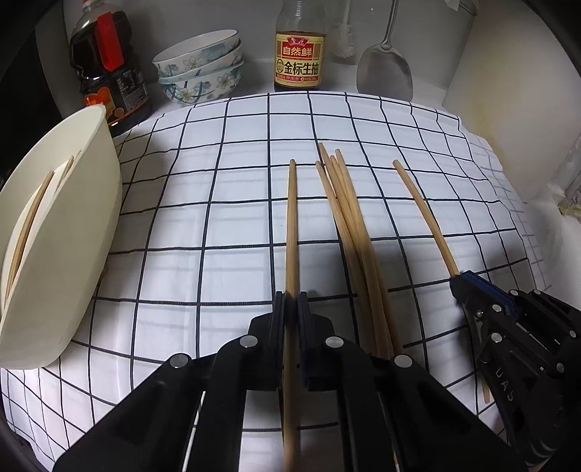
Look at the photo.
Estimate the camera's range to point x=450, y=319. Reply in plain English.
Along the camera's viewing axis, point x=450, y=319 is 12.4 cm out.
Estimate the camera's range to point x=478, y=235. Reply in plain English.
Along the camera's viewing axis, point x=478, y=235 is 16.0 cm out.
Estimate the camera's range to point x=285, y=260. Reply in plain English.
Along the camera's viewing axis, point x=285, y=260 is 14.4 cm out.
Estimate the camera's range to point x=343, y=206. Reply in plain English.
Along the camera's viewing axis, point x=343, y=206 is 16.4 cm out.
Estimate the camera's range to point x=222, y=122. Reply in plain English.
Along the camera's viewing axis, point x=222, y=122 is 20.7 cm out.
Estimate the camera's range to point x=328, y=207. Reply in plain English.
Along the camera's viewing axis, point x=328, y=207 is 16.6 cm out.
